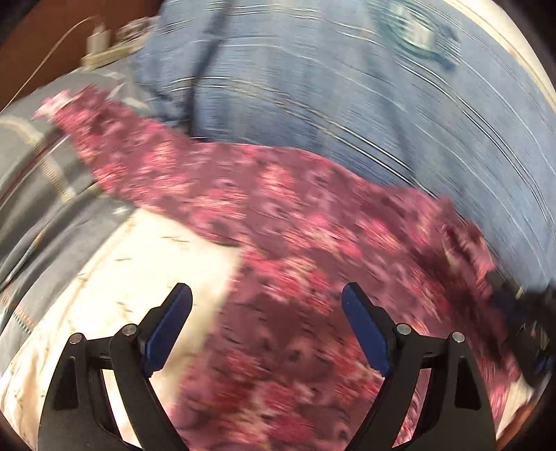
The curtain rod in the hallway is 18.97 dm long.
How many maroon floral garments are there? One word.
One

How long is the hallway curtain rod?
18.97 dm

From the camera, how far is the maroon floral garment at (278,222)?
About 18.1 cm

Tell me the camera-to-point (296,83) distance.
About 22.7 cm

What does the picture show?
A maroon floral garment lies spread on cream fabric beside blue and grey cloth, with black gripper parts in the foreground.

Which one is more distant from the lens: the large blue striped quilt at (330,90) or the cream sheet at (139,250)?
The large blue striped quilt

